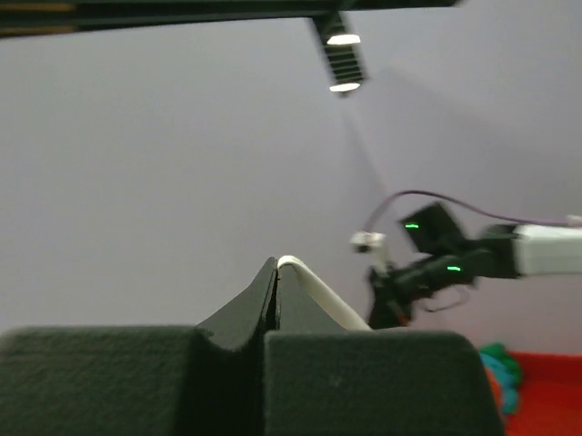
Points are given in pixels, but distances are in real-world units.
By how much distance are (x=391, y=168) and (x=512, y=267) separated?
591mm

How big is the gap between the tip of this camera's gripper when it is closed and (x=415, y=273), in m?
0.434

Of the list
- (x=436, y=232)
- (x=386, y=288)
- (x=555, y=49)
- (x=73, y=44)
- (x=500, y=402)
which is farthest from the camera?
(x=500, y=402)

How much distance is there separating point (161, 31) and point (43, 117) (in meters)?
0.338

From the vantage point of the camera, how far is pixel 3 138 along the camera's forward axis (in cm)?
67.8

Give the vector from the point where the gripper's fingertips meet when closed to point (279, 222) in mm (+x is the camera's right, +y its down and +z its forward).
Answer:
(-28, -17, 733)

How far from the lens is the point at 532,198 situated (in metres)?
0.774

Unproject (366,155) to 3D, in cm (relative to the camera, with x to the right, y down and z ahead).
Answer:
(21.0, -19.2, 102.8)

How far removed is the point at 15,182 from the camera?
2.204 ft

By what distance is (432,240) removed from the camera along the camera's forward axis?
0.517 metres

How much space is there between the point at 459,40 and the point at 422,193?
368 mm

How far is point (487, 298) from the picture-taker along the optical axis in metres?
0.942

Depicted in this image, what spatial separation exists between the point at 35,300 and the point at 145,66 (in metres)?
0.547

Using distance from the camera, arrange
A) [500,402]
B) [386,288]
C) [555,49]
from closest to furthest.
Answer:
[386,288] → [555,49] → [500,402]

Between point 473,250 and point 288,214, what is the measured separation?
493 millimetres

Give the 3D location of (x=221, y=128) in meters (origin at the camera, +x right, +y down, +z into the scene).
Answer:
(-0.175, -0.228, 0.863)

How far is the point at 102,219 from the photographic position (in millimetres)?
723

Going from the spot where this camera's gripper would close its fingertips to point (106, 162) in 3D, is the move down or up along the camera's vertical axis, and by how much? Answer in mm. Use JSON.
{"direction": "up", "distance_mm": 146}

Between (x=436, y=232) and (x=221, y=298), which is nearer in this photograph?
(x=436, y=232)

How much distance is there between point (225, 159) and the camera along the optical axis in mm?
855

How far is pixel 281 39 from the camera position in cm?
97.9

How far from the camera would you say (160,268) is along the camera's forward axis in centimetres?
75.3

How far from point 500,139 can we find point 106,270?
2.891ft

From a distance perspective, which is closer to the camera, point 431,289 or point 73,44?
point 431,289

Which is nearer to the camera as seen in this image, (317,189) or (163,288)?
(163,288)

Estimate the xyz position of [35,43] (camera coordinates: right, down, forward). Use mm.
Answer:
(-536, -373, 734)

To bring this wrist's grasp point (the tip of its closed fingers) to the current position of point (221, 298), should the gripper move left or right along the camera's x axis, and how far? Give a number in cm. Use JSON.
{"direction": "left", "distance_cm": 15.4}
